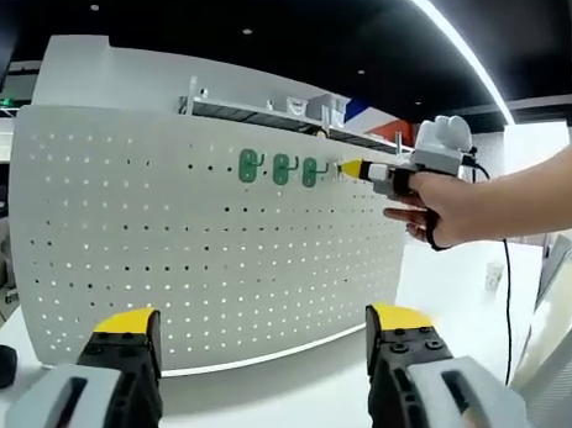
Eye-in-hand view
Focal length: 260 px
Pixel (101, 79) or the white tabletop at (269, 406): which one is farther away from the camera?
pixel (101, 79)
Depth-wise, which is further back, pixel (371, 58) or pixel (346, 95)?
pixel (346, 95)
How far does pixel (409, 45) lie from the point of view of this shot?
2.34 meters
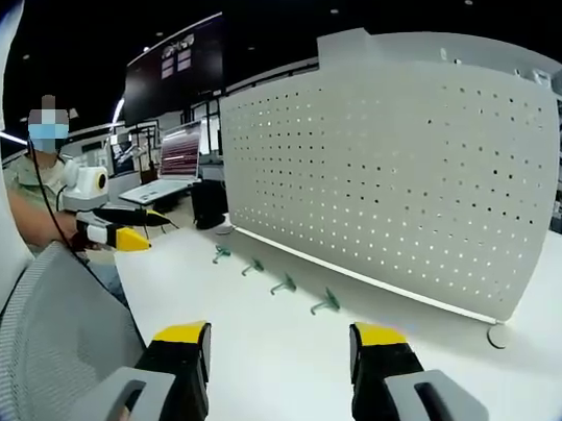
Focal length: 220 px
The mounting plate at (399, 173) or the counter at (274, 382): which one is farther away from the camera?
the mounting plate
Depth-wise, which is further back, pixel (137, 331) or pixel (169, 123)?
pixel (169, 123)
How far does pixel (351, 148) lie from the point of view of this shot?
0.33 meters
